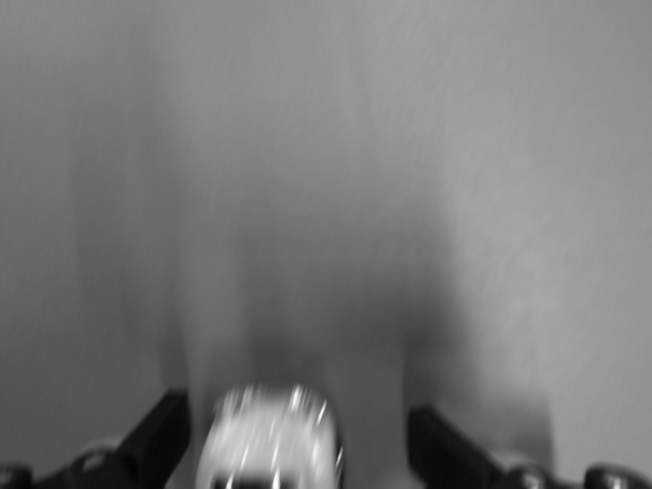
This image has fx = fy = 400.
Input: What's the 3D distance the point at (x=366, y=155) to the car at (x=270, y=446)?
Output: About 99mm apart.
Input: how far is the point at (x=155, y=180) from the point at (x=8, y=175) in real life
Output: About 67mm apart.
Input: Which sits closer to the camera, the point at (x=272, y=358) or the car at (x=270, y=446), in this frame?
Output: Looks like the car at (x=270, y=446).
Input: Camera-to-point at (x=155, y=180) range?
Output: I'd estimate 152mm.
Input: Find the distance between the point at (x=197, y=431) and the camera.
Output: Roughly 144mm.
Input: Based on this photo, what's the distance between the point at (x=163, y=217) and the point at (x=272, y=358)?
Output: Roughly 68mm in a straight line.
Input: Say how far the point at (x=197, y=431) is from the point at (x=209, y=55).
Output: I'd say 142mm.
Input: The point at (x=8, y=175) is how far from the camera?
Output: 163mm.
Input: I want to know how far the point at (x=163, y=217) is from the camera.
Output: 151mm from the camera.
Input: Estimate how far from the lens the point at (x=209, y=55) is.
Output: Depth: 152mm.
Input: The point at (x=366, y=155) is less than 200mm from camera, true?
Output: yes
